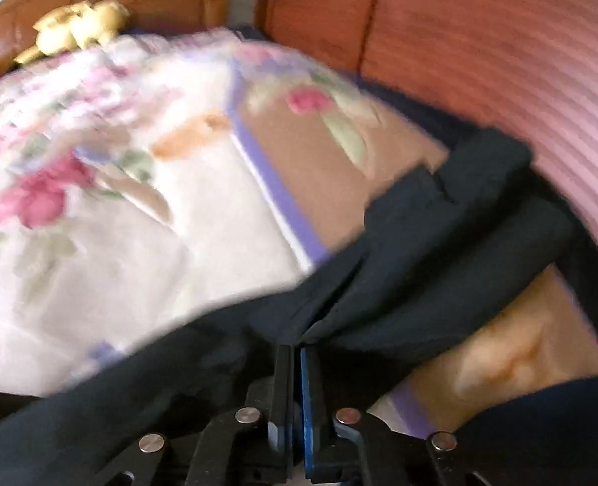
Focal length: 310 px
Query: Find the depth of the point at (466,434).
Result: 9.3 cm
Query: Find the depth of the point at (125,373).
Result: 10.3 cm
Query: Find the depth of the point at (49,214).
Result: 17.9 cm
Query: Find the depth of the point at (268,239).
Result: 15.4 cm
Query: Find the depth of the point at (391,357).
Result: 11.3 cm
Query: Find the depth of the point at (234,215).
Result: 16.4 cm
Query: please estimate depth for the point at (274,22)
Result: 89.4 cm
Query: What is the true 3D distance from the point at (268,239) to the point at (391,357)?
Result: 8.1 cm
